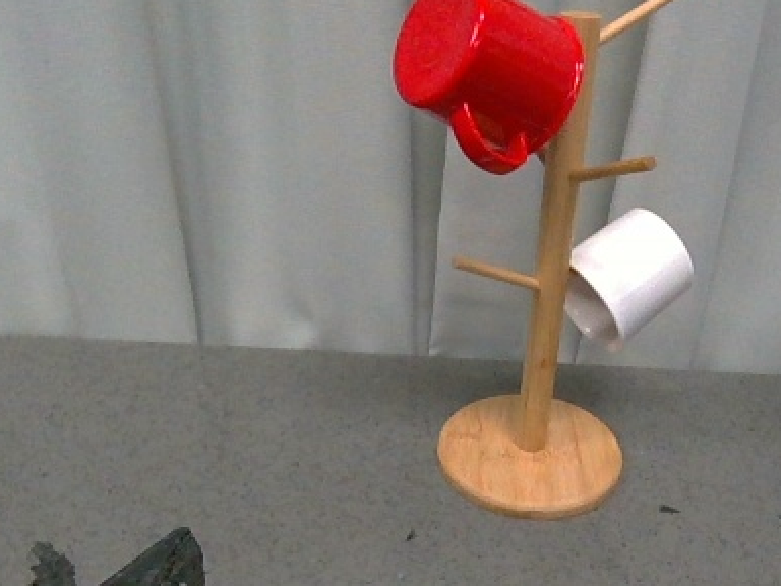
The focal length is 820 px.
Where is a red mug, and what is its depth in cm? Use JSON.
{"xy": [491, 64], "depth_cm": 37.0}
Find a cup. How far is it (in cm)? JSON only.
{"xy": [631, 267], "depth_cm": 49.4}
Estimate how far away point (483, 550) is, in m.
0.500
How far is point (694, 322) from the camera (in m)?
0.677
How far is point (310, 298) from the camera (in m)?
0.664
